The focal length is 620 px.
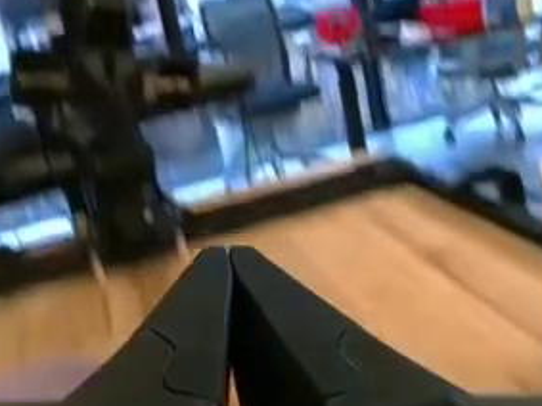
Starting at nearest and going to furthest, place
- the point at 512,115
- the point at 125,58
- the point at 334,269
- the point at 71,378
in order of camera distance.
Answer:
the point at 71,378 < the point at 125,58 < the point at 334,269 < the point at 512,115

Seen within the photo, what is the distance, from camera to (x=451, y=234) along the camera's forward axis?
2.303 ft

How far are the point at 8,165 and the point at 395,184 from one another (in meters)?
0.736

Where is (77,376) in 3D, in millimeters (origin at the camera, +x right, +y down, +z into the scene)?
(-130, 117, 408)

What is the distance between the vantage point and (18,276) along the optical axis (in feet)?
2.509

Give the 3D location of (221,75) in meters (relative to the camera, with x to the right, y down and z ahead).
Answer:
(-0.054, -0.134, 0.649)

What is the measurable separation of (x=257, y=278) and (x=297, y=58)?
12.072ft

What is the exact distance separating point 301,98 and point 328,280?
2.942 meters

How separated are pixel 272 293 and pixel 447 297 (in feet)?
1.706

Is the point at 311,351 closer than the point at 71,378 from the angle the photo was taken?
Yes

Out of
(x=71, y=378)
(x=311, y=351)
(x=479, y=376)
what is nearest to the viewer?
(x=311, y=351)

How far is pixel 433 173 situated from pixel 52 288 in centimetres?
50.8

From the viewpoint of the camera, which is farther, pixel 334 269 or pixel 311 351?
pixel 334 269

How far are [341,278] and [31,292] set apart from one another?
0.382 metres

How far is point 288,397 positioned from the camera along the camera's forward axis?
72 millimetres

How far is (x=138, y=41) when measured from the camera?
63.7 centimetres

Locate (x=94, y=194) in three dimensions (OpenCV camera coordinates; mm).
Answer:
(-225, -11, 767)

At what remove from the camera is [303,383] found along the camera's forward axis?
6.6 centimetres

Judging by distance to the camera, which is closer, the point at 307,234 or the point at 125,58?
the point at 125,58

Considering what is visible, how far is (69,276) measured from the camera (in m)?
0.772

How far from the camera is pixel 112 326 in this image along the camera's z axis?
0.633 metres

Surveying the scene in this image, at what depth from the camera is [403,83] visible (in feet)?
12.273

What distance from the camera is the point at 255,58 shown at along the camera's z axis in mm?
3586
